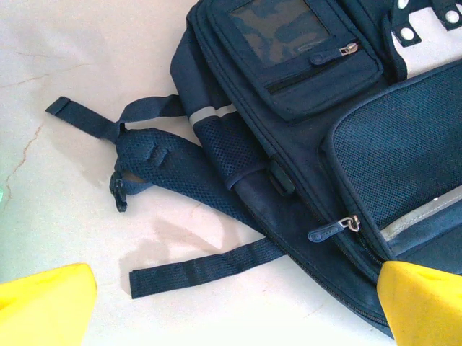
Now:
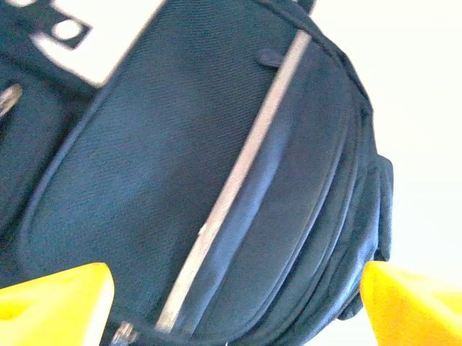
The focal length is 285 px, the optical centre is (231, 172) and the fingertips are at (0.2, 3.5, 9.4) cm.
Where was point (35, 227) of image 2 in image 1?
[343, 124]
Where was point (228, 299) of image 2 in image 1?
[427, 254]
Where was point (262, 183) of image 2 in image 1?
out of view
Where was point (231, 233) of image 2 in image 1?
[455, 215]
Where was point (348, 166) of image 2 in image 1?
out of view
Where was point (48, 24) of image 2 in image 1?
[401, 25]
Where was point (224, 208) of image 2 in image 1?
[458, 196]
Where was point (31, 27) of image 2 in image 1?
[393, 23]
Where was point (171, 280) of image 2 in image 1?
[401, 213]
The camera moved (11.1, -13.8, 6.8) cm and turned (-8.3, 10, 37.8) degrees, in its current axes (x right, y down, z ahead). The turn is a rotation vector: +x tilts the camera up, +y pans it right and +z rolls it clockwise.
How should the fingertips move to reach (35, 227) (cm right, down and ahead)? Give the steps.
In image 1: (343, 124)
Lens distortion: small
With the camera's turn undone = (343, 124) rotated by (8.3, -10, -37.8) degrees = (230, 41)
Shift in x = 230 - 35 = 195 px
Pixels from centre = 230 - 231 = -1 px
Depth = (focal length * move right - pixels from centre * move ahead) / shift = (285 * 11.1 - (-1) * 6.8) / 195 = (3163.5 - (-6.8)) / 195 = 3170.3 / 195 = 16.3 cm
Right of the camera: about -11.4 cm
Down from the camera: about 3.2 cm
Offset = (right, down, depth) - fingertips = (-11.4, 3.2, 16.3) - (0.2, 3.5, 9.4) = (-11.6, -0.3, 6.9) cm
Would the fingertips close on that exact spot? no
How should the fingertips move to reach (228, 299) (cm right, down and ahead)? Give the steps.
In image 1: (427, 254)
Lens distortion: small
With the camera's turn undone = (427, 254) rotated by (8.3, -10, -37.8) degrees = (359, 100)
Shift in y = 100 - 299 = -199 px
Pixels from centre = 100 - 172 = -72 px
Depth = (focal length * move down - pixels from centre * move ahead) / shift = (285 * (-13.8) - (-72) * 6.8) / (-199) = (-3933 - (-489.6)) / (-199) = -3443.4 / (-199) = 17.3 cm
Right of the camera = (x - centre x) * depth / focal length = (228 - 231) * 17.3 / 285 = -0.2 cm
Down from the camera = (y - centre y) * depth / focal length = (299 - 172) * 17.3 / 285 = 7.7 cm
Offset = (right, down, depth) - fingertips = (-0.2, 7.7, 17.3) - (0.2, 3.5, 9.4) = (-0.4, 4.2, 7.9) cm
Would the fingertips close on that exact spot? no
